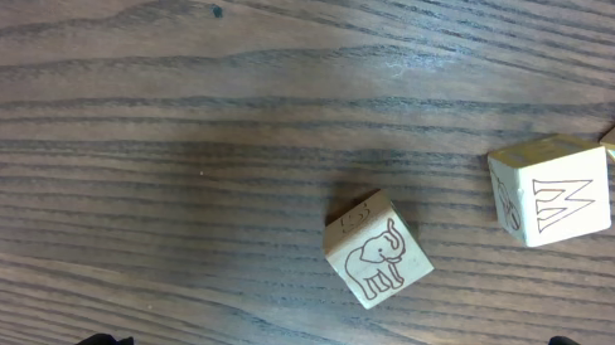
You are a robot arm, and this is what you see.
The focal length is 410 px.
What's the minimum gripper opening that fits around the elephant cube at 377,249? Report lengths in m. Answer: Maybe 0.030 metres.
At what distance from the camera does the elephant cube at 377,249 appear? Report lengths in m. Answer: 0.148 metres from the camera.
